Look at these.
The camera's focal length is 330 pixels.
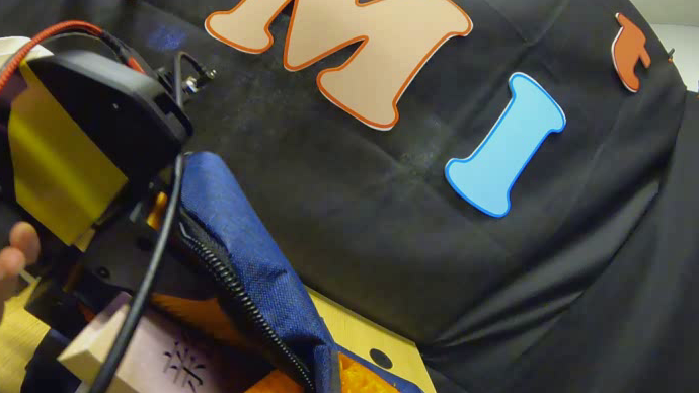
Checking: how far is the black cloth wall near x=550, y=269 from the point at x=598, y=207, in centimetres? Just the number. 21.3
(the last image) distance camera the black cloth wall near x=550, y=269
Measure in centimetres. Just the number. 63.0
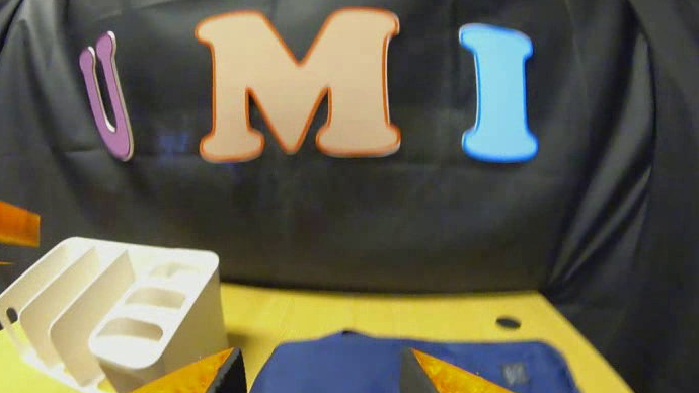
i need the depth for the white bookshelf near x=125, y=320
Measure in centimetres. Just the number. 27.9
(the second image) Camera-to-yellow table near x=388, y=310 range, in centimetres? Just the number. 63.5
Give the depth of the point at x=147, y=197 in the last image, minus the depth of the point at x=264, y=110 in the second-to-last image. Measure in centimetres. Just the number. 9.9
